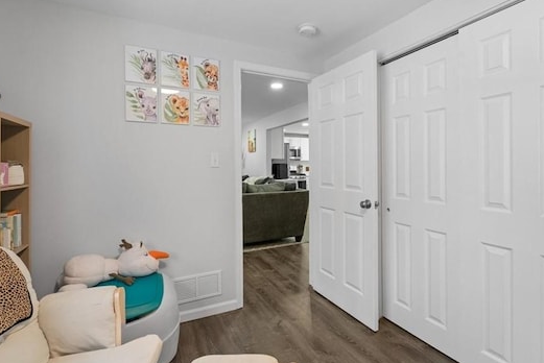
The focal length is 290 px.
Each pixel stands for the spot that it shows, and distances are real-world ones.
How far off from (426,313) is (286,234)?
2.66 m

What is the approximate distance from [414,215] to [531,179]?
2.41 feet

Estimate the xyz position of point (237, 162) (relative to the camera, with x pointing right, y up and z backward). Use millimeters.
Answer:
(-292, 170, -2450)

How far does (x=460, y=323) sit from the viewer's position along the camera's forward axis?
5.63 feet

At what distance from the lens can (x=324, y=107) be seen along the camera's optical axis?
2564 mm

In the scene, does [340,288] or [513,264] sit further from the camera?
[340,288]

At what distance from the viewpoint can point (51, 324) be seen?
1233 millimetres

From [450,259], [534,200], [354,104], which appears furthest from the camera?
[354,104]

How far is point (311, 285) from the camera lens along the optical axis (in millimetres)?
2885

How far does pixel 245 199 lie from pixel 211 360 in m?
2.94

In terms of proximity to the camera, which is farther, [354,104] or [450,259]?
[354,104]

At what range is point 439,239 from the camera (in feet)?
6.12

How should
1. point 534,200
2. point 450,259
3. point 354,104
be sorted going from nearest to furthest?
point 534,200, point 450,259, point 354,104

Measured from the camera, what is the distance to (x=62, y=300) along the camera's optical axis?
50.3 inches

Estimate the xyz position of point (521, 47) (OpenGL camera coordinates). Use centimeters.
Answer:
(121, 65, -136)

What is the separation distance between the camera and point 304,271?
3331 millimetres

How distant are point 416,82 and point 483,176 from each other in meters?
0.76

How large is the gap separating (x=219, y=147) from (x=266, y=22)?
3.37ft

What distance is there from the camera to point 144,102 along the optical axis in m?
2.11

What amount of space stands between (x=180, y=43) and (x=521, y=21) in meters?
2.13

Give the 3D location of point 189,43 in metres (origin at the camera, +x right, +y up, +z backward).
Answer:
(-0.65, 1.10, -2.23)

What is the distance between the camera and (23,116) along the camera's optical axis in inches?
71.2

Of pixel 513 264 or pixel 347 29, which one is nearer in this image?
pixel 513 264
